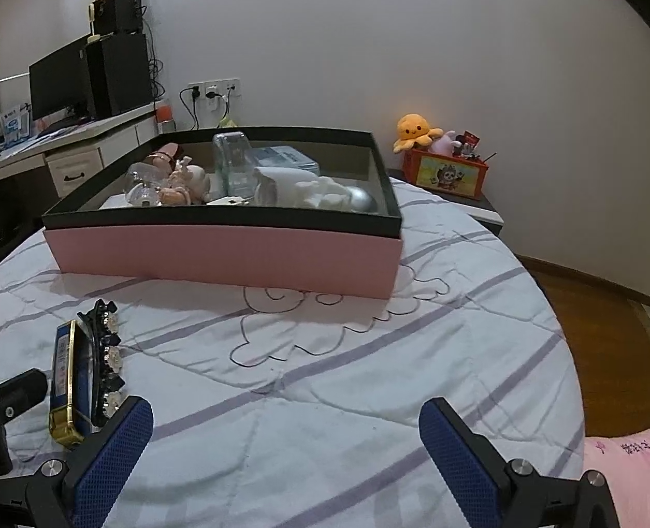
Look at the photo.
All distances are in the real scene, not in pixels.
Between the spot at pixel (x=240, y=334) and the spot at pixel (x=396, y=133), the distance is 1.329 metres.
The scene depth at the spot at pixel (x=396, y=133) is 1.294 metres.
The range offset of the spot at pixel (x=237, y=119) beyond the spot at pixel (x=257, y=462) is 1.187 metres.
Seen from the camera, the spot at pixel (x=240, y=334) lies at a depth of 0.174 metres.
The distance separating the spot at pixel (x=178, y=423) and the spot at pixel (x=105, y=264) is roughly 0.148 metres.
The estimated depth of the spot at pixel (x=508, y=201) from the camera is 1.395 metres.
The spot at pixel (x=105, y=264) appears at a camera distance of 0.203 metres.
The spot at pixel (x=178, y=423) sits 0.124 metres from the camera.
